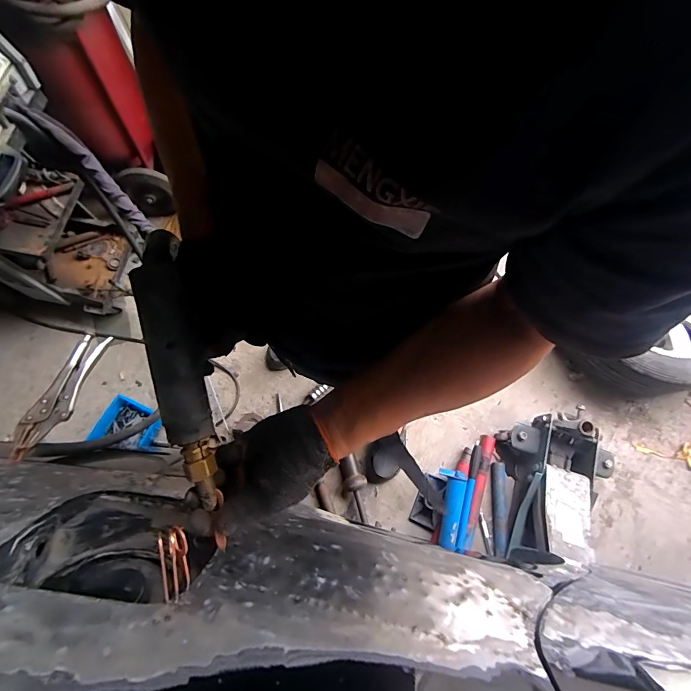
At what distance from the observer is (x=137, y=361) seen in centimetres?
137.8

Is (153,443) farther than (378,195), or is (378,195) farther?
(153,443)

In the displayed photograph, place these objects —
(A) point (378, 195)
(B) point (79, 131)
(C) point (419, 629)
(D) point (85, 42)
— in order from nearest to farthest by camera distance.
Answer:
(A) point (378, 195) → (C) point (419, 629) → (D) point (85, 42) → (B) point (79, 131)

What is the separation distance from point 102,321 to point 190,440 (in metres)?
1.355

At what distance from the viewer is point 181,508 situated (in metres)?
0.477

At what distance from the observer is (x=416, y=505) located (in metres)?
1.247

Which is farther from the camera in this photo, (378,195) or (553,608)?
(553,608)

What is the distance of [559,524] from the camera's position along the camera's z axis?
1085 millimetres

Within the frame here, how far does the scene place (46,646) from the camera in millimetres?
278

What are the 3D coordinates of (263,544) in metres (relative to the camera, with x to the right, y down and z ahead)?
(-0.089, 0.217, 0.408)

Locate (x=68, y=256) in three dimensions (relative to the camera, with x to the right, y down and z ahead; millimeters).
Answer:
(-1022, -330, 1375)

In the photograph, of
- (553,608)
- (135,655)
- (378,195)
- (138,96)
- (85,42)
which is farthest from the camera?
(138,96)

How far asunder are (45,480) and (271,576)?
0.337m

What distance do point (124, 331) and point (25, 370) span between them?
0.377 metres

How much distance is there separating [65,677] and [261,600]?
0.142 m

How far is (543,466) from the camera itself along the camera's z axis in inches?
46.92

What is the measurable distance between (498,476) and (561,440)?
0.820 ft

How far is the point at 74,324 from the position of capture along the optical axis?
1.397 metres

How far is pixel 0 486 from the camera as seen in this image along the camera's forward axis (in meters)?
0.447

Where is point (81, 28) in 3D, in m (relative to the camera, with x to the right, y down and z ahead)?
(-0.715, -0.858, 1.009)

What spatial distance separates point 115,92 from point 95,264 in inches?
22.59

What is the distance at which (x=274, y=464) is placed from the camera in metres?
0.341

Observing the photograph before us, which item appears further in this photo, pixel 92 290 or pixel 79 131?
pixel 92 290
